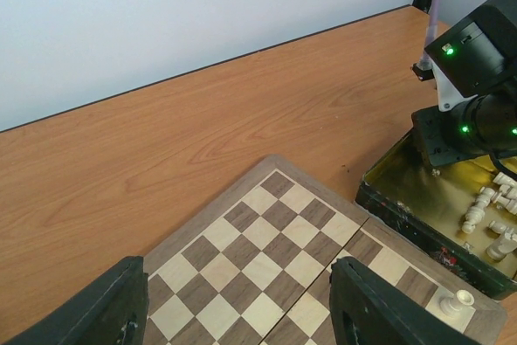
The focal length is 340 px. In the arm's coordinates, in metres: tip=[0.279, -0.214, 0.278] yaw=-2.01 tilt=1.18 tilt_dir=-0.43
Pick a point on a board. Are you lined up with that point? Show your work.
Board: pixel (238, 280)
Where the gripper would land if it went straight down: below the image
Error right in the image ≈ -0.006 m
Error up in the image ≈ 0.100 m
Image right, in the arm's axes = (cos(yaw), sin(yaw)) = (cos(-2.01), sin(-2.01)) = (-0.425, -0.905)
Image up, in the arm's axes = (-sin(yaw), cos(yaw)) = (0.905, -0.425)
Move = error right × image right + error up × image up = -0.006 × (-0.425, -0.905) + 0.100 × (0.905, -0.425) = (0.093, -0.037) m
Target = tip + move = (0.279, -0.214) + (0.093, -0.037) = (0.372, -0.251) m
Length of the move = √(0.093² + (-0.037)²) = 0.100 m
Lined up (within 0.02 m)? 0.100 ≥ 0.02, so no
